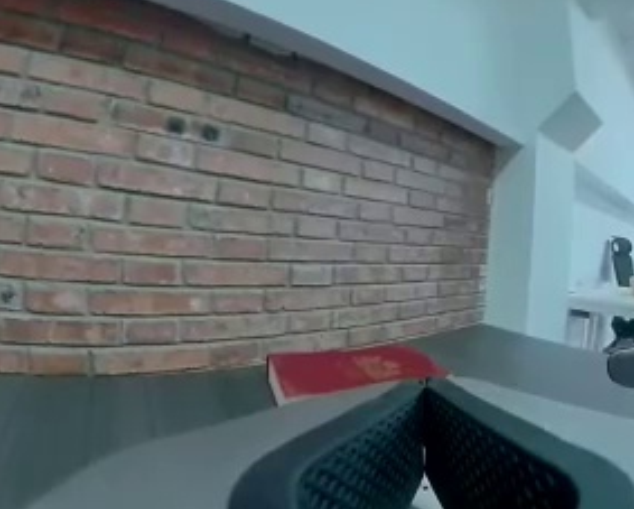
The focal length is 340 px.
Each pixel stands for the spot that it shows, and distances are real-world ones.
1. Checking: how far is pixel (142, 77) from pixel (323, 86)?
43.2 cm
2. How far away from the viewer does pixel (556, 202) sit?
116.5 cm
3. Can you tell how far pixel (178, 106) is from the camera?
68.8 cm
